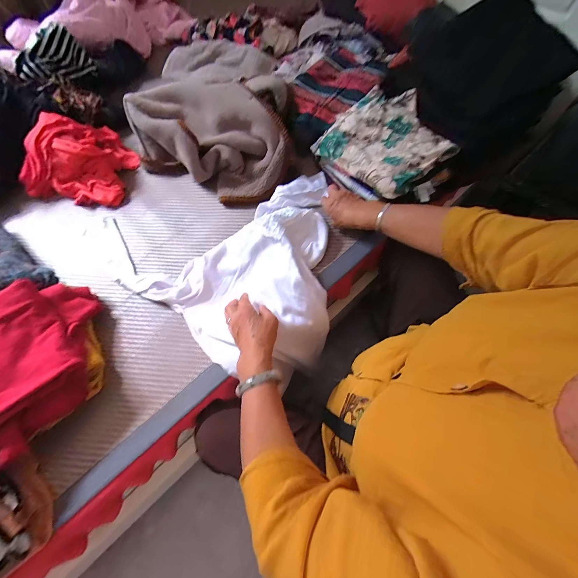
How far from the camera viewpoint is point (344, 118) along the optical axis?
57.7cm

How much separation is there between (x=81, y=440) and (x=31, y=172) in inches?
25.19

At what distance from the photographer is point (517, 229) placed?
310 mm

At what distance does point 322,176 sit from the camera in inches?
25.93

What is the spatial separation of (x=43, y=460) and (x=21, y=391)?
0.135 m

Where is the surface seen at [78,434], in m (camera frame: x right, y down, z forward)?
(-0.370, 0.255, 0.464)

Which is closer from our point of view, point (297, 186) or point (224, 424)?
point (224, 424)

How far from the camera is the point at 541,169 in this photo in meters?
0.635

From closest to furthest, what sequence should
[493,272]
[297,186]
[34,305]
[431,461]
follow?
[431,461] < [493,272] < [34,305] < [297,186]

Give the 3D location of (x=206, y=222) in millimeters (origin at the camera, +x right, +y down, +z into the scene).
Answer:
(-202, -163, 648)

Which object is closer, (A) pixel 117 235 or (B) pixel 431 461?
(B) pixel 431 461

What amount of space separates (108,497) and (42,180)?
727mm

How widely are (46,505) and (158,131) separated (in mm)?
716

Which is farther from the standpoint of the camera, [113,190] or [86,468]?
[113,190]

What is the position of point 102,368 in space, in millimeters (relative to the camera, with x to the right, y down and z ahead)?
(-342, 146, 487)

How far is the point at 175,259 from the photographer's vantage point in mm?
609

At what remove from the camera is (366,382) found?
15.28 inches

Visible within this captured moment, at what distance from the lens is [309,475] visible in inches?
11.39

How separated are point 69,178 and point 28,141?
9.7 centimetres

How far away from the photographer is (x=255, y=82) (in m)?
0.650

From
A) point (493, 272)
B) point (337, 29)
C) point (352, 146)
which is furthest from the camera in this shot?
point (337, 29)

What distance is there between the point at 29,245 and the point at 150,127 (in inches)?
16.01

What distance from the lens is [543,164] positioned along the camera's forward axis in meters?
0.627
